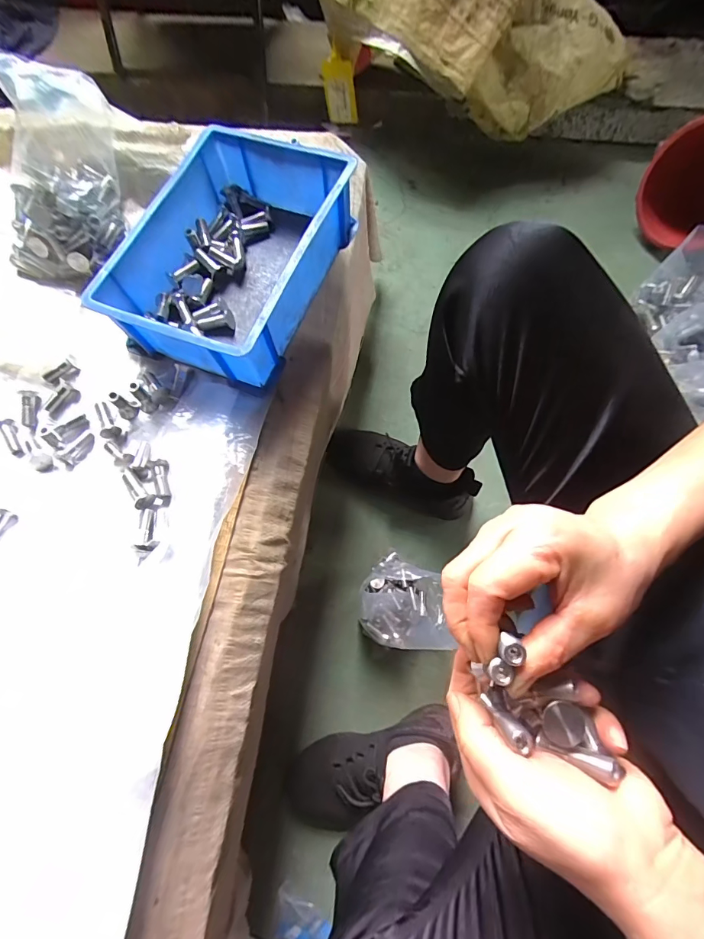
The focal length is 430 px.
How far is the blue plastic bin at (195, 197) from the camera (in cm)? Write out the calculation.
Endpoints: (289, 141), (165, 356)
Real span ≈ 24.4 cm
Apparent span = √((289 − 165)² + (356 − 141)²) = 248 px
Depth = focal length × real span / apparent span = 430 × 24.4 / 248 = 42.3 cm
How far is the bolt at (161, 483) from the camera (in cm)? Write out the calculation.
Endpoints: (159, 459), (163, 505)
Real span ≈ 4.1 cm
Apparent span = √((163 − 159)² + (505 − 459)²) = 46 px
Depth = focal length × real span / apparent span = 430 × 4.1 / 46 = 38.3 cm
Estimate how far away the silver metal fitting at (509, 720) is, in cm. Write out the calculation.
Endpoints: (485, 691), (531, 755)
Real span ≈ 4.0 cm
Apparent span = √((531 − 485)² + (755 − 691)²) = 79 px
Depth = focal length × real span / apparent span = 430 × 4.0 / 79 = 21.8 cm
